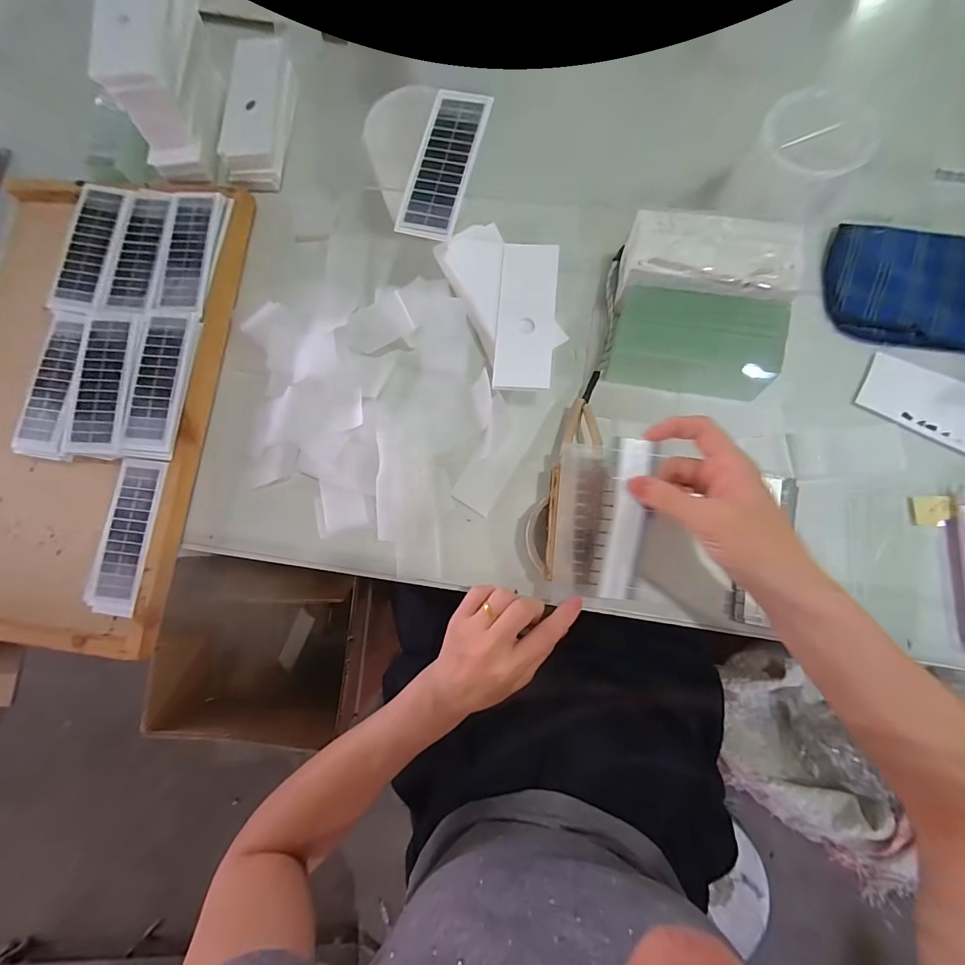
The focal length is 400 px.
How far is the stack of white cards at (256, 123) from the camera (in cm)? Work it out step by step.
Edge pixels: (271, 37), (245, 187)
Actual span ≈ 17.3 cm
Span in pixels = √((271 − 245)² + (187 − 37)²) = 152 px
Distance from the camera = focal length × actual span ÷ span in pixels = 400 × 17.3 ÷ 152 = 45.5 cm
